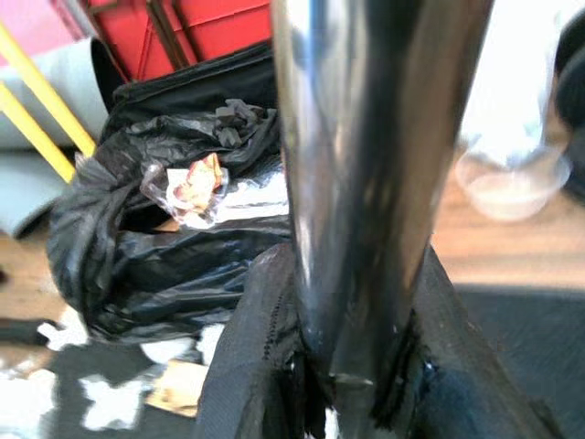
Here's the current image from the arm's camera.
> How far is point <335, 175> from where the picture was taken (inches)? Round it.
~3 inches
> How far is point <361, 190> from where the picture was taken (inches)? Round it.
~3 inches
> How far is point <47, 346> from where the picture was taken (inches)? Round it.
~28 inches
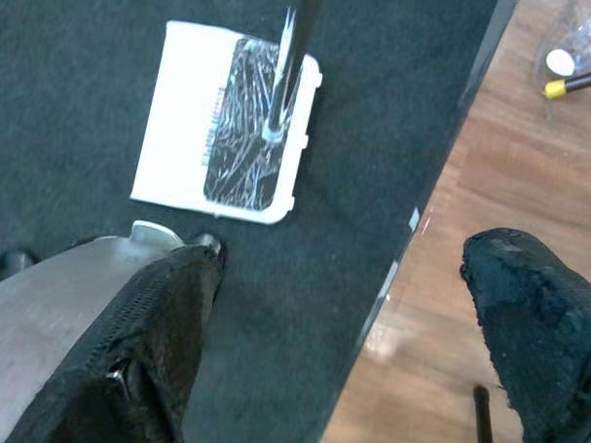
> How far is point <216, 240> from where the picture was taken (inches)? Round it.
~24 inches
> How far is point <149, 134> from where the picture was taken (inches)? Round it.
~23 inches
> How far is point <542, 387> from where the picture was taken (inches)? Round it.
~3 inches
